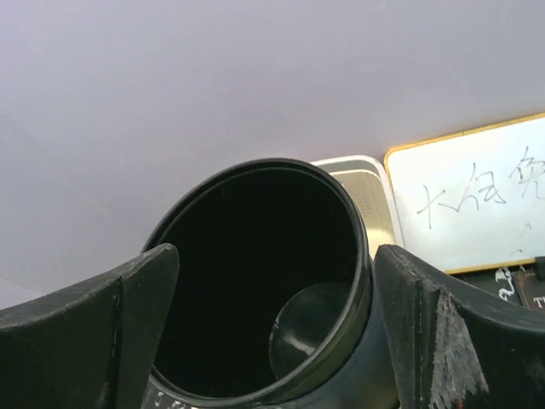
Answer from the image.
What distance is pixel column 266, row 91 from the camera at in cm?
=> 50.6 cm
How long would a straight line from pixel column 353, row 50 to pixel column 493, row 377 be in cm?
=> 45.8 cm
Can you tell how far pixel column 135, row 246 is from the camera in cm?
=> 79.8 cm
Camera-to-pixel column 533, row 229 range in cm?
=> 51.5 cm
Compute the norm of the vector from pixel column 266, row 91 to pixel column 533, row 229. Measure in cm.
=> 43.5 cm
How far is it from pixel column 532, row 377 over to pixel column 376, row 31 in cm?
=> 45.7 cm
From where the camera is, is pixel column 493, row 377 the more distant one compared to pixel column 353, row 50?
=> no
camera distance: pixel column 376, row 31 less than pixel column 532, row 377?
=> no
